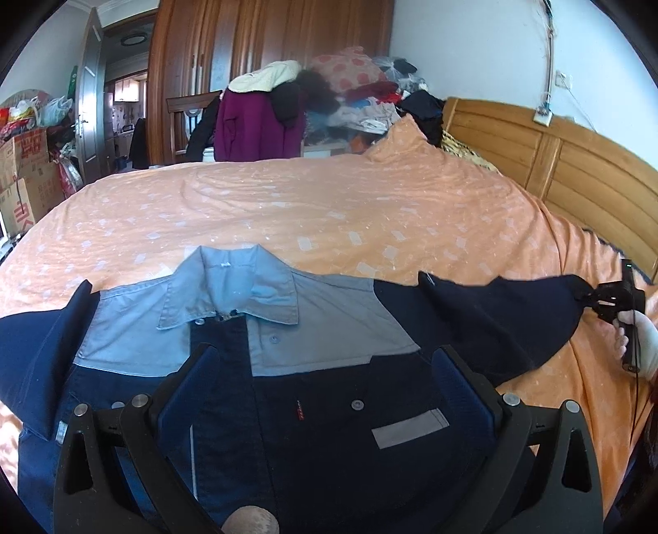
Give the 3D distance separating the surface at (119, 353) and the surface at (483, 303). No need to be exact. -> 52 cm
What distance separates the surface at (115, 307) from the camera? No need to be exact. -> 27 cm
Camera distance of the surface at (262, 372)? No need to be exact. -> 23 cm
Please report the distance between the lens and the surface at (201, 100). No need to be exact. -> 138 cm
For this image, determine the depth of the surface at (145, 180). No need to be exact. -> 73 cm
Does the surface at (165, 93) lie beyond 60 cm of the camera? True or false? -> true
